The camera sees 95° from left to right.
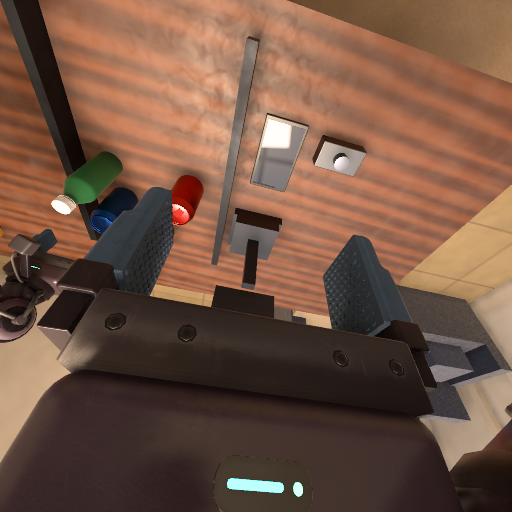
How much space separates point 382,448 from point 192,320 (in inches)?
2.12

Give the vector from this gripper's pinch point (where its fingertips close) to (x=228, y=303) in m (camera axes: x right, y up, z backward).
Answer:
(-0.062, -0.114, -0.377)

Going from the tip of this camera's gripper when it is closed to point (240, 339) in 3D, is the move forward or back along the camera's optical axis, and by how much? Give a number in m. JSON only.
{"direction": "back", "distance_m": 0.069}

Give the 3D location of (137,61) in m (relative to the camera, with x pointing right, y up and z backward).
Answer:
(-0.204, 0.335, -0.399)

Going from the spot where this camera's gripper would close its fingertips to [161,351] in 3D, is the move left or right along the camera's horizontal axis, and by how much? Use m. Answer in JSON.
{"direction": "left", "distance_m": 0.024}

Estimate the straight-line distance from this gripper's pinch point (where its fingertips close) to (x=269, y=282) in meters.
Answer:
0.701

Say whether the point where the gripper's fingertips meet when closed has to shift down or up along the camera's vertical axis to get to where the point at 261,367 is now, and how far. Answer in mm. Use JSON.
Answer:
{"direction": "down", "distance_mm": 38}

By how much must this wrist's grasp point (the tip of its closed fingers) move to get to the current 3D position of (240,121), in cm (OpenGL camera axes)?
(-2.9, 22.9, -28.0)

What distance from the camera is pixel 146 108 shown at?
0.450 metres

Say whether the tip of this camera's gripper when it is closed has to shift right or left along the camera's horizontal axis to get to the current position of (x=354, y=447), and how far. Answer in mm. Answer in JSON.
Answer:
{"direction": "right", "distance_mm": 20}

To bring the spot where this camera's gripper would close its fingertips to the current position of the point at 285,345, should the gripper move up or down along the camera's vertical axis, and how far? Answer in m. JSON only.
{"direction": "down", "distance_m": 0.034}

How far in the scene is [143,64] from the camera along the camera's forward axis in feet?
1.316

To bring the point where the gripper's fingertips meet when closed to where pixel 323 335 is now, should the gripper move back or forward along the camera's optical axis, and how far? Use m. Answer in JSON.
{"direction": "back", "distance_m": 0.062}

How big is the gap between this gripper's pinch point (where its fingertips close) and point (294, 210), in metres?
0.489

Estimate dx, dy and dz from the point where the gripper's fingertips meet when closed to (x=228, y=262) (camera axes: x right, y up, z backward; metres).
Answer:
(-0.092, -0.031, -0.629)

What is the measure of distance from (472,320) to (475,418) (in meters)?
0.811

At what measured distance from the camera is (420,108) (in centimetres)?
42.2

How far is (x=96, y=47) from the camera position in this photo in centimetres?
38.9

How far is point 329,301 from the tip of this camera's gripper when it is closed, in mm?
55

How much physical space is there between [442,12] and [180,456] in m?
1.387
